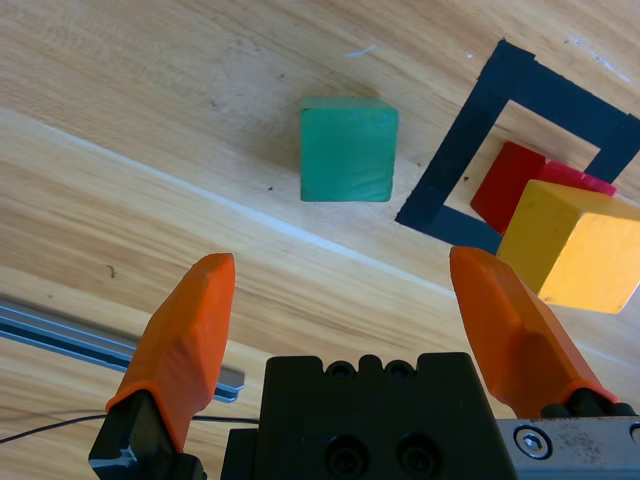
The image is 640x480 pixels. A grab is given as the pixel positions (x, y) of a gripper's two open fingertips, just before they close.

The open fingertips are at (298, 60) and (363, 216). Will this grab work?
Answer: Yes

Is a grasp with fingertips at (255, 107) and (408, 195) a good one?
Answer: Yes

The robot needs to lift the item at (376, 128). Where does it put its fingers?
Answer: [[279, 143], [405, 142]]

